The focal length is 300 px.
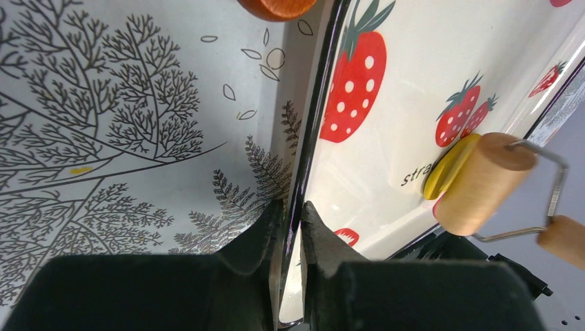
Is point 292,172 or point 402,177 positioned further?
point 402,177

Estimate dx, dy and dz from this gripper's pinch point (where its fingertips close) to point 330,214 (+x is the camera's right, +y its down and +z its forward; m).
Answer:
(0.025, 0.010, 0.037)

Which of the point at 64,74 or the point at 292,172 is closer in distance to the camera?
the point at 64,74

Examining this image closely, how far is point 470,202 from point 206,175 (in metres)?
0.22

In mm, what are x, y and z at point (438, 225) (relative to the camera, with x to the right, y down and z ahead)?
(207, 82, 423)

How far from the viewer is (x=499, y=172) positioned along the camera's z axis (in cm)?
20.9

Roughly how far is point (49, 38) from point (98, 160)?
3.3 cm

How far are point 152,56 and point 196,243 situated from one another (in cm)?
8.4

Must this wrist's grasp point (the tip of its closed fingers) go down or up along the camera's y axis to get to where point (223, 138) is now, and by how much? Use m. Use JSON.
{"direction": "up", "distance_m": 0.029}

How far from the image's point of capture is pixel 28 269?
90 millimetres

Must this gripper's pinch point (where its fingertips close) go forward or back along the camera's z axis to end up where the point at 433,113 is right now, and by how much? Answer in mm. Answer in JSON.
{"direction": "forward", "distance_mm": 40}

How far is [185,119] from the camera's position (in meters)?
0.09

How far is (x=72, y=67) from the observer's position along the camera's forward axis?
67 mm

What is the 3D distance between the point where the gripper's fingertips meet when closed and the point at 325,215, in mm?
42

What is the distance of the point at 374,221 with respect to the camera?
0.799ft

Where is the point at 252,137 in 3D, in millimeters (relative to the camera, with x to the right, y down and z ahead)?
(-16, -12, 114)

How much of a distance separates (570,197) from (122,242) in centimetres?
83.2

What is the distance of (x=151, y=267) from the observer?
0.110ft

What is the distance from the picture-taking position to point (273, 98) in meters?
0.11

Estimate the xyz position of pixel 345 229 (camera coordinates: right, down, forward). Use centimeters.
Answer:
(3.8, 4.5, 21.7)

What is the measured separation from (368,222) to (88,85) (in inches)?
8.23

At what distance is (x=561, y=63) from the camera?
29.9 cm

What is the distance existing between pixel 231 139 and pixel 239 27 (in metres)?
0.04

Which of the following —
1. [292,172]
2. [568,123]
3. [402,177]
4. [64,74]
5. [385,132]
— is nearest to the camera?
[64,74]

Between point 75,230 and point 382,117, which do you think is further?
point 382,117

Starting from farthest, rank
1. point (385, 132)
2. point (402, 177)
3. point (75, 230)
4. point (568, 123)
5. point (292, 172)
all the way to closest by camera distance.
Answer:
point (568, 123) → point (402, 177) → point (385, 132) → point (292, 172) → point (75, 230)

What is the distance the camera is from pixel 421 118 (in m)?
0.18
